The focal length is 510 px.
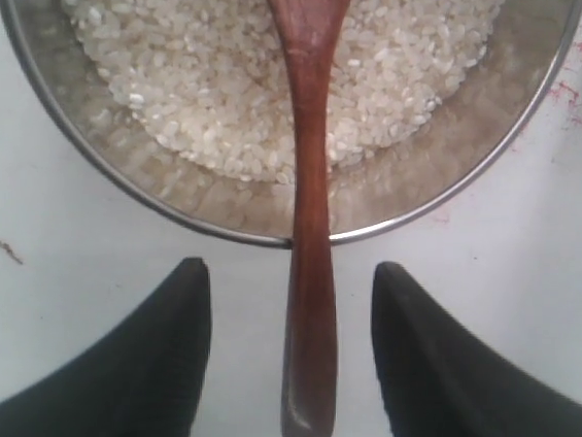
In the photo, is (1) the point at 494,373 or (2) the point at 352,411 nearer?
(1) the point at 494,373

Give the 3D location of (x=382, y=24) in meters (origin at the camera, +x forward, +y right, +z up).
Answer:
(0.144, 0.027, 0.056)

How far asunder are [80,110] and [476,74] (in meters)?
0.114

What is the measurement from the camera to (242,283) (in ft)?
0.735

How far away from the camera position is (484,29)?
152 mm

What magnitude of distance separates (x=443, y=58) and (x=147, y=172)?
9.4cm

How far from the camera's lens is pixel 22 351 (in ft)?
0.677

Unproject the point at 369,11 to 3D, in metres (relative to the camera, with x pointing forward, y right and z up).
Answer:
(0.142, 0.022, 0.059)

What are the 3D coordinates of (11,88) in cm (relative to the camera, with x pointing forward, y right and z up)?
(17.0, -9.4, 4.4)

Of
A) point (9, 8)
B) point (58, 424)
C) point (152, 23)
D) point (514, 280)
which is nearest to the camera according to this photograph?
point (58, 424)

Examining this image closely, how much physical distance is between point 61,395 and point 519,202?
0.233 meters

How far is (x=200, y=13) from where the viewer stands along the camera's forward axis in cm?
13.5

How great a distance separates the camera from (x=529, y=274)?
272 millimetres

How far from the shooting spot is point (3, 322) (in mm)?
200

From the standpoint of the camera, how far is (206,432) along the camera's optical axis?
248 millimetres

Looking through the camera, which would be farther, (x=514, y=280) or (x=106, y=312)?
(x=514, y=280)

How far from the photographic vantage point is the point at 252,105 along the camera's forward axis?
14.7 cm

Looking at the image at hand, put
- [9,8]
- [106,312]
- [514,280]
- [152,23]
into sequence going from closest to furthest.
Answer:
[9,8] → [152,23] → [106,312] → [514,280]

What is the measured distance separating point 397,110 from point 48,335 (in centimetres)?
16.0

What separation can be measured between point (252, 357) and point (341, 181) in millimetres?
119

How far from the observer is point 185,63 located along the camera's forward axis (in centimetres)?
13.8

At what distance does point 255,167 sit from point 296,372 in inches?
2.33

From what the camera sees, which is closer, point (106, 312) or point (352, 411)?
point (106, 312)
